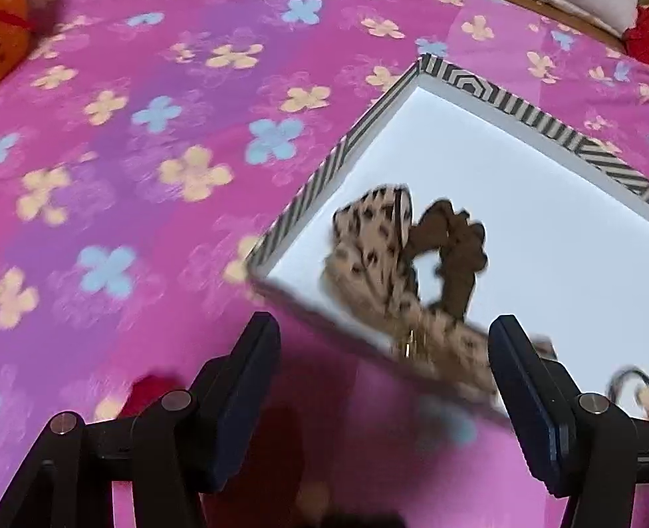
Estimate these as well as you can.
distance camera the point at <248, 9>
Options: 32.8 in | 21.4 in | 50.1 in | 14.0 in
14.0 in
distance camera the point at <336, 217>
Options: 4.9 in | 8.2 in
8.2 in
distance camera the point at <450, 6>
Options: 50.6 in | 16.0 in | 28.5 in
16.0 in
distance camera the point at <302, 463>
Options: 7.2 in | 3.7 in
7.2 in
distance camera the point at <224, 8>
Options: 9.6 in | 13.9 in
13.9 in
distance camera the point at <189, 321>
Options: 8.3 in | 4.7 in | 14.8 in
8.3 in
